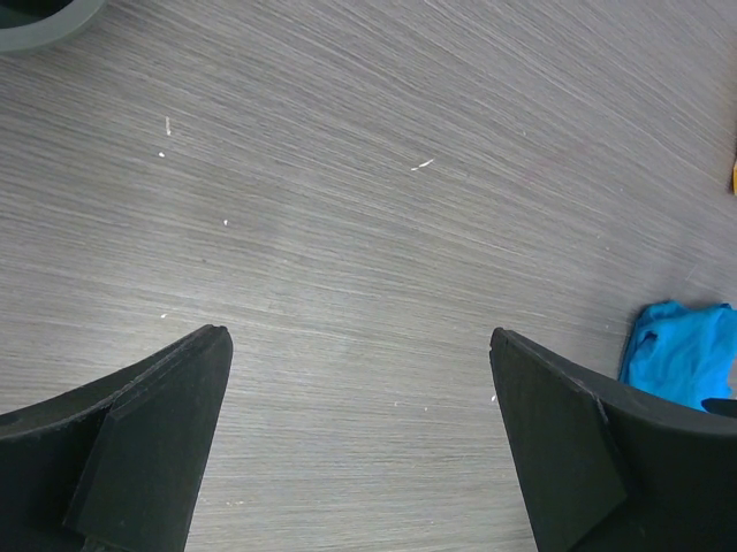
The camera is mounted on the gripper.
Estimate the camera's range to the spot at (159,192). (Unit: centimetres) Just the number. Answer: 27.8
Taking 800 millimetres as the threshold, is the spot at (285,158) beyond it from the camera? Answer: no
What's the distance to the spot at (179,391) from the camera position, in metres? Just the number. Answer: 0.108
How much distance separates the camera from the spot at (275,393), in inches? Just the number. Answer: 13.3
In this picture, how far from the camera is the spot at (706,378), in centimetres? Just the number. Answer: 57.3
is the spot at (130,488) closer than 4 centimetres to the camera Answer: no
